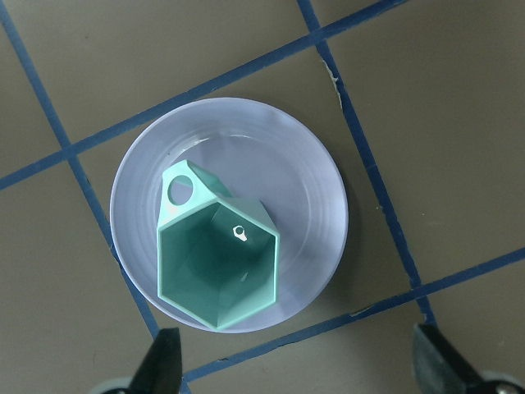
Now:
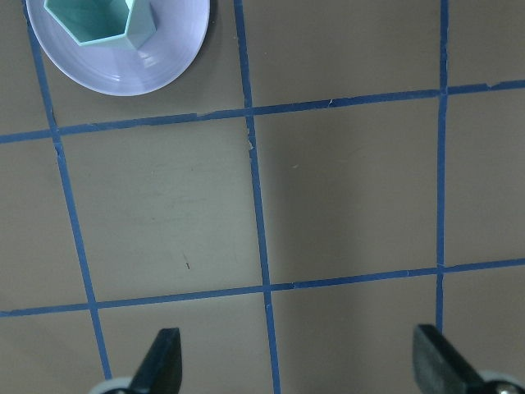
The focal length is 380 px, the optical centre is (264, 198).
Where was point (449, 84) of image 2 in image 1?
out of view
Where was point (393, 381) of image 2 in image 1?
out of view
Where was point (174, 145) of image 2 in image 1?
[331, 359]
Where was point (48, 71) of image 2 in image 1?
[156, 313]
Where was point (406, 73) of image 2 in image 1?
out of view
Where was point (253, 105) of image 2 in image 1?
[425, 282]
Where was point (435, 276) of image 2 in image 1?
out of view
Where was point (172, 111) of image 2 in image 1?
[319, 318]
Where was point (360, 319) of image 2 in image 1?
out of view
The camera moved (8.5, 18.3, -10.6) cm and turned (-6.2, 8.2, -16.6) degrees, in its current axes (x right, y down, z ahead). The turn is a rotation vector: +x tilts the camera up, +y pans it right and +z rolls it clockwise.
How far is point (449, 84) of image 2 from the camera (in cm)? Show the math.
In image 1: out of view, so can't triangulate
Depth ≈ 46.6 cm
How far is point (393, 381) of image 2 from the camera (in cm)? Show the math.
In image 1: out of view, so can't triangulate
Depth ≈ 56.7 cm
